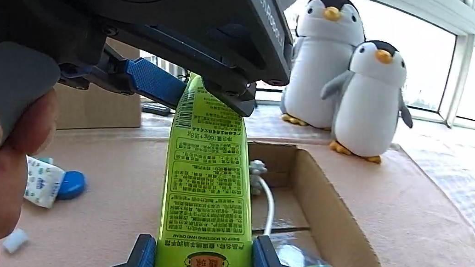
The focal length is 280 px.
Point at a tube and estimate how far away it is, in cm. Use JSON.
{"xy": [206, 200], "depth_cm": 12.6}
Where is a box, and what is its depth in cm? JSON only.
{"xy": [339, 200], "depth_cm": 25.9}
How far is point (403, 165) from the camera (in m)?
0.438
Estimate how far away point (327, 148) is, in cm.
47.5
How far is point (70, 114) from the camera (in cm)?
49.6
